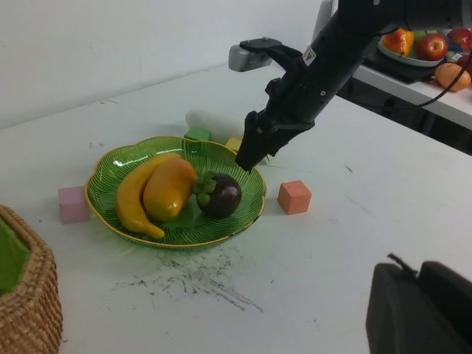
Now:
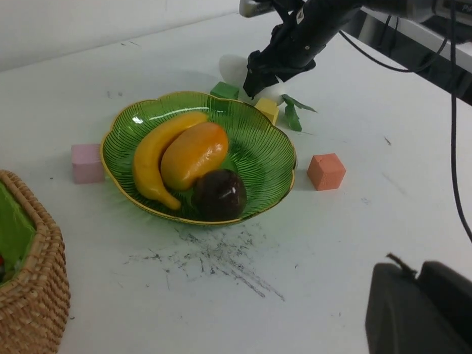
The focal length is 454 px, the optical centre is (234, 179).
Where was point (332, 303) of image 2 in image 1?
[307, 311]
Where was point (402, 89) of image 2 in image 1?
[359, 124]
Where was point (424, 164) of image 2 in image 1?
[383, 186]
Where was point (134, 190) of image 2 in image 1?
[118, 225]
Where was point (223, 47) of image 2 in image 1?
[194, 99]
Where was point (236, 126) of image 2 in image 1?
[209, 164]
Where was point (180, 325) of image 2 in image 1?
[167, 340]
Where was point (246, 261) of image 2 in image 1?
[225, 280]
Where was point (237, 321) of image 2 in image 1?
[220, 333]
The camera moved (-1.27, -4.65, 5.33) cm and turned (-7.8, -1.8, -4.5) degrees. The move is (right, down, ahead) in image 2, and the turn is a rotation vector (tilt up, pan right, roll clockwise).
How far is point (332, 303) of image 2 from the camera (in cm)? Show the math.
Match in image 1: (307, 311)
Lens distortion: small
With the camera's turn undone = (307, 311) rotated by (7.8, 1.8, 4.5) degrees = (311, 252)
Shift in y = 252 − 303 = -51 px
Pixels from centre = 252 − 179 = 73 px
Depth = (focal length × move down − pixels from centre × move ahead) ÷ shift = (454 × (-4.65) − 73 × 5.33) ÷ (-51) = (-2111.1 − 389.09) ÷ (-51) = -2500.19 ÷ (-51) = 49.0 cm
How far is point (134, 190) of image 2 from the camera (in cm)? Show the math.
Match in image 1: (118, 225)
Lens distortion: small
With the camera's turn undone = (118, 225) rotated by (7.8, 1.8, 4.5) degrees = (133, 154)
Shift in y = 154 − 190 = -36 px
Pixels from centre = 154 − 179 = -25 px
Depth = (focal length × move down − pixels from centre × move ahead) ÷ shift = (454 × (-4.65) − (-25) × 5.33) ÷ (-36) = (-2111.1 − (-133.25)) ÷ (-36) = -1977.85 ÷ (-36) = 54.9 cm
